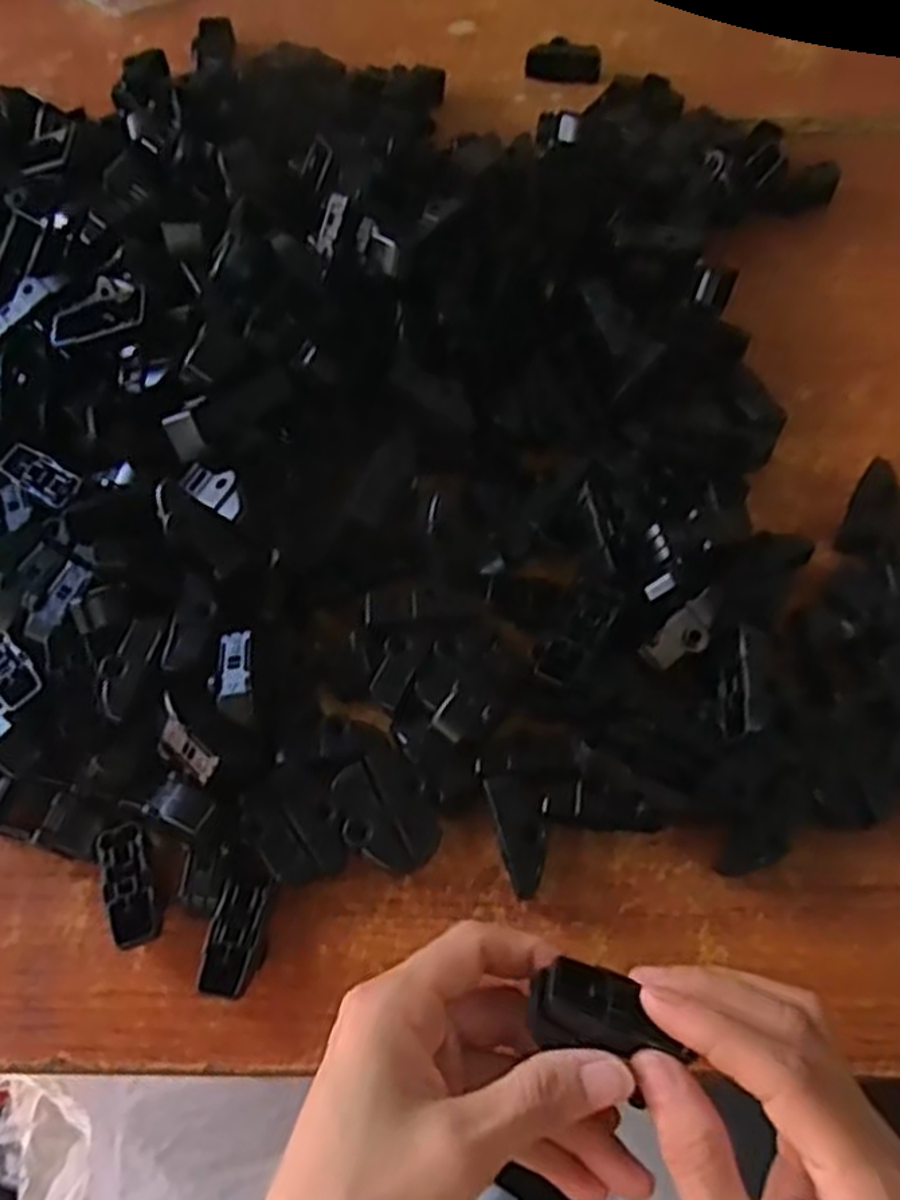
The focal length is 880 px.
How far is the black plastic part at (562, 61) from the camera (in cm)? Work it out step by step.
Edge pixels: (525, 56), (601, 66)
Actual size ≈ 4.9 cm
Size in the image = √((601 - 525)² + (66 - 56)²) = 77 px
Distance from the camera = focal length × actual size / size in the image = 880 × 4.9 / 77 = 56.0 cm
